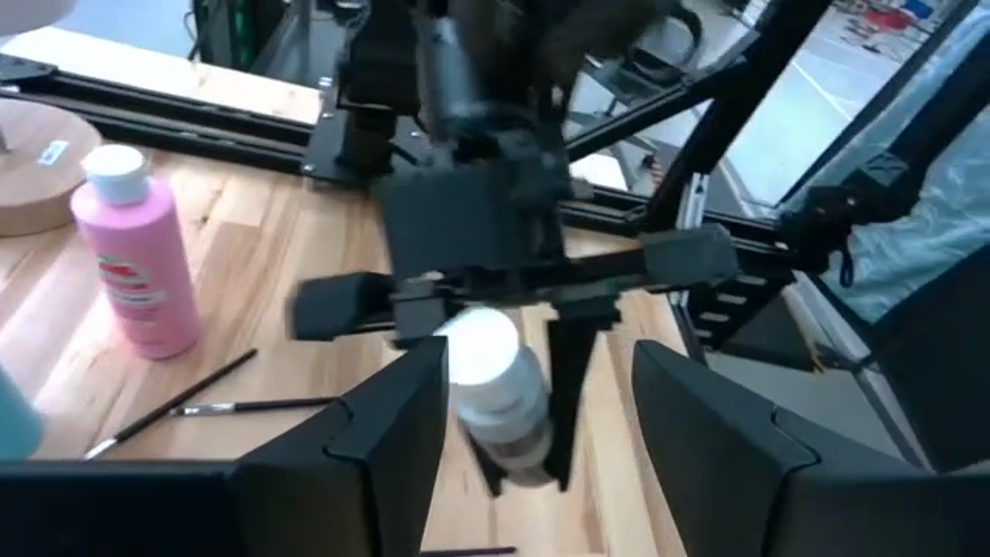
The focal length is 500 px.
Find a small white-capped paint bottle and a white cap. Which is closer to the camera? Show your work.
Small white-capped paint bottle: pixel (500, 401), depth: about 15.6 cm
White cap: pixel (115, 167), depth: about 27.0 cm
Comparison: 15.6 < 27.0
Closer: small white-capped paint bottle
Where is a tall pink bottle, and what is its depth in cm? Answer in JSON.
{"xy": [121, 201], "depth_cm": 28.0}
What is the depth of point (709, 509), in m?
0.075
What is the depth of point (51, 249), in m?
0.404
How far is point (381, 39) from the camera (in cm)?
44.0
